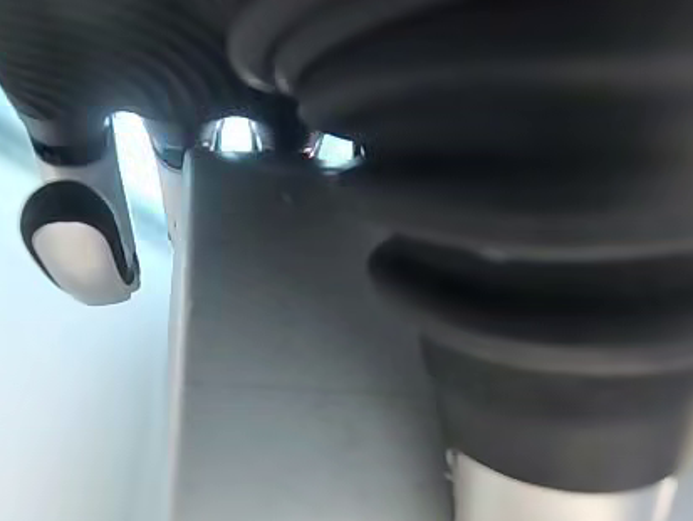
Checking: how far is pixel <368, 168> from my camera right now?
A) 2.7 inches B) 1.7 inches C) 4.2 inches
A
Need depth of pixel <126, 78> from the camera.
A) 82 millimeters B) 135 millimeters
A
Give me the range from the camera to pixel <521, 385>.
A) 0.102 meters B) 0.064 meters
B
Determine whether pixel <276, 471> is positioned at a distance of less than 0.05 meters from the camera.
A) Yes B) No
B
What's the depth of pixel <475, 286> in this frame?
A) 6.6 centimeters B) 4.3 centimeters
A
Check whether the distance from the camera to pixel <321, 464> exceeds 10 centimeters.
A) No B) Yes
A
